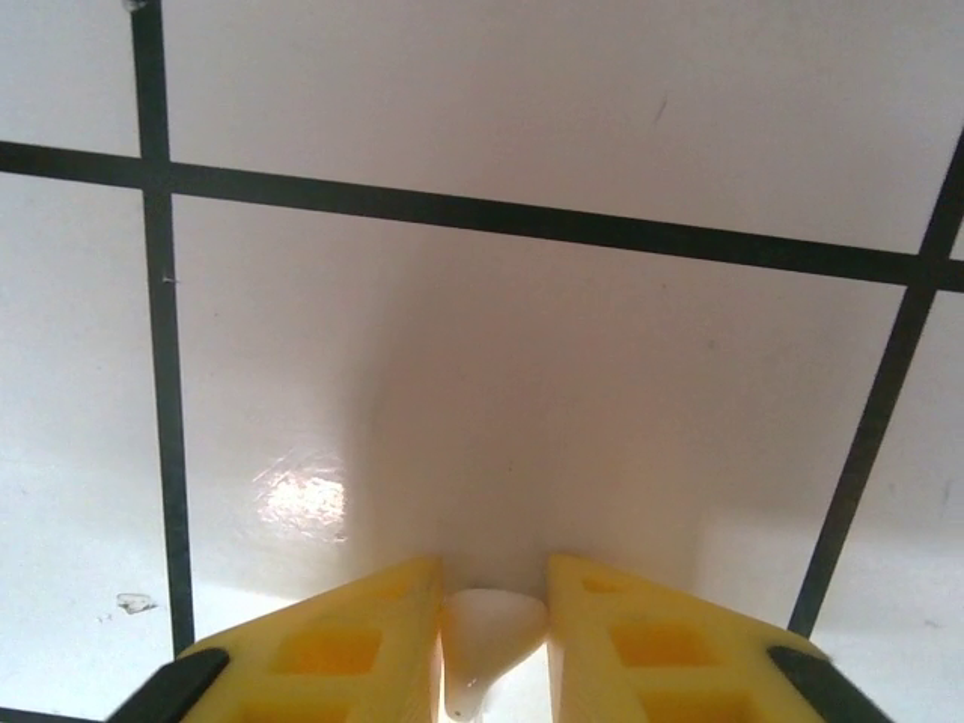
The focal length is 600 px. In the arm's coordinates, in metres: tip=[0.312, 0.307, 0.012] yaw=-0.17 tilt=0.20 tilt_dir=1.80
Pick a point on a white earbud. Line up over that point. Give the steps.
White earbud: at (485, 640)
Spot straight below the gripper: (494, 587)
Gap right in the image ≈ -0.001 m
Gap up in the image ≈ -0.005 m
Image right, in the arm's axes = (cos(yaw), sin(yaw)) = (cos(-0.17), sin(-0.17)) = (0.986, -0.169)
Image up, in the arm's axes = (-sin(yaw), cos(yaw)) = (0.169, 0.986)
Move = gap right × image right + gap up × image up = -0.001 × (0.986, -0.169) + (-0.005) × (0.169, 0.986) = (-0.002, -0.005) m
Goal = tip + move = (0.312, 0.307) + (-0.002, -0.005) = (0.310, 0.302) m
Length of the move = √((-0.002)² + (-0.005)²) = 0.005 m
Lined up to begin with (within 0.02 m)? 0.005 < 0.02, so yes
